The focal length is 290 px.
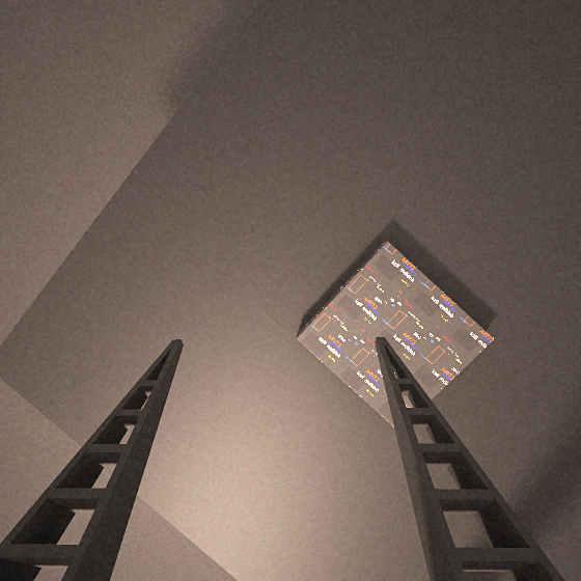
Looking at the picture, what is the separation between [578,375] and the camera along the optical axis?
375 millimetres

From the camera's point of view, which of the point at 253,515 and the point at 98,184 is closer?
the point at 253,515

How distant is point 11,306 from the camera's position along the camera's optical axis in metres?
1.20

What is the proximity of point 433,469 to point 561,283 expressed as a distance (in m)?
0.30

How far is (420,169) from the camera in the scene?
0.36 meters

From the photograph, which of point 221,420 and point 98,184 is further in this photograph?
point 98,184

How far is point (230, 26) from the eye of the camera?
3.434 feet

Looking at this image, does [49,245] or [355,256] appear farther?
[49,245]

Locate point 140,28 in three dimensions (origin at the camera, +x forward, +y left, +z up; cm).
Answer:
(106.7, 55.3, 96.6)

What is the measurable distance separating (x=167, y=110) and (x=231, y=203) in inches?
38.53

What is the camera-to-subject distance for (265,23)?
36.1cm

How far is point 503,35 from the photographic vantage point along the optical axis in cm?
34.6

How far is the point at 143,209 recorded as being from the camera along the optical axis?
1.283ft

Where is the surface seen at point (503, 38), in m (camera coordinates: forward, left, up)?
(0.346, -0.255, 0.301)

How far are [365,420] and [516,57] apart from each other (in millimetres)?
491

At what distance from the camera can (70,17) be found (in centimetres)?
107.9

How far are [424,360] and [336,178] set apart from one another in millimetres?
256

